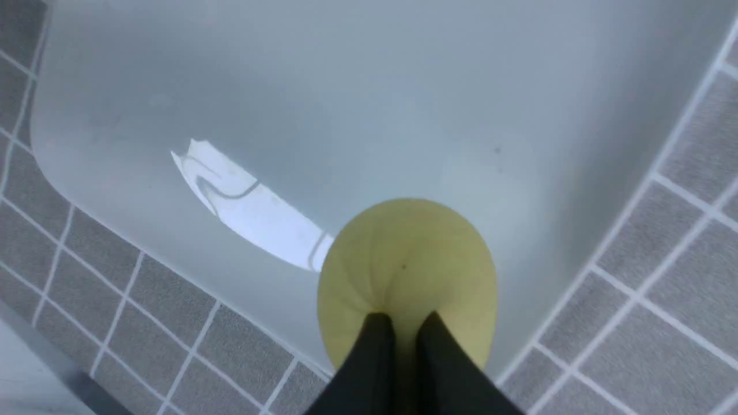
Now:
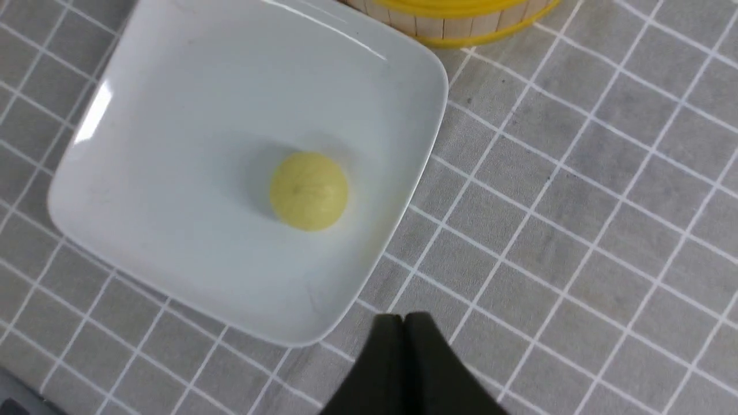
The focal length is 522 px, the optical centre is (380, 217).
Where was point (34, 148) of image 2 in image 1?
[26, 61]
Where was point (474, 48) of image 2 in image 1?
out of view
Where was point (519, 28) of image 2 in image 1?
out of view
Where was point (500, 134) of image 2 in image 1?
out of view
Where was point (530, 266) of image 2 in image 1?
out of view
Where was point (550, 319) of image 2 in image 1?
out of view
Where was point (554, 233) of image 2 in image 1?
out of view
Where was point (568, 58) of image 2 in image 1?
out of view
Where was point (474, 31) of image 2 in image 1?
out of view
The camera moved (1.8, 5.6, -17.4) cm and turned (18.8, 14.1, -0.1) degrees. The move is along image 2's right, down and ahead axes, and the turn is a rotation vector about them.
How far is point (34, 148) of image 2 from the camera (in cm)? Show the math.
Match in image 1: (26, 61)
Lens distortion: small
Without the rotation = (26, 61) rotated by (-18.8, -14.1, 0.1) degrees = (-178, 222)
Disparity in x = -178 − 34 = -212 px
Pixels from centre = -178 − 380 = -558 px
Depth = (focal length × move right − pixels from centre × move ahead) ÷ disparity = (522 × 1.8 − (-558) × (-17.4)) ÷ (-212) = (939.6 − 9709.2) ÷ (-212) = -8769.6 ÷ (-212) = 41.4 cm
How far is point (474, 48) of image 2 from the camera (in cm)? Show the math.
Match in image 1: out of view, so can't triangulate
Estimated depth ≈ 38.1 cm
